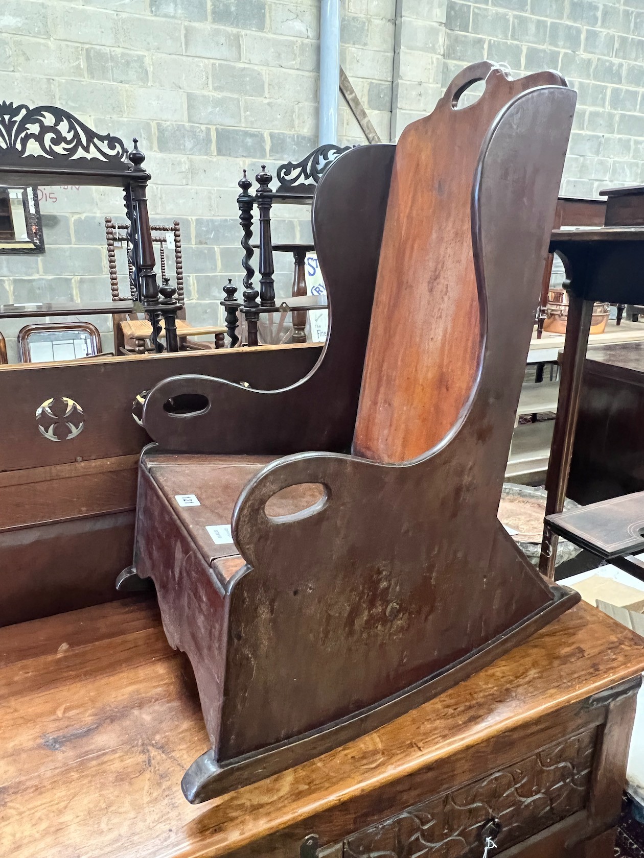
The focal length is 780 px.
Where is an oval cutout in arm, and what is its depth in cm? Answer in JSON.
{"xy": [296, 502], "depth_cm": 96.1}
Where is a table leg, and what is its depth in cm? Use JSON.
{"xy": [565, 423], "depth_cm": 139.0}
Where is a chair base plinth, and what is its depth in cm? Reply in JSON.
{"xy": [360, 721], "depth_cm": 79.0}
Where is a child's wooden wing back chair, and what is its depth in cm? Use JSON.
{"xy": [412, 469], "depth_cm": 74.9}
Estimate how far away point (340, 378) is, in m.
1.106
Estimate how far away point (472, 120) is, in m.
0.928
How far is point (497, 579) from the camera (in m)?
0.846
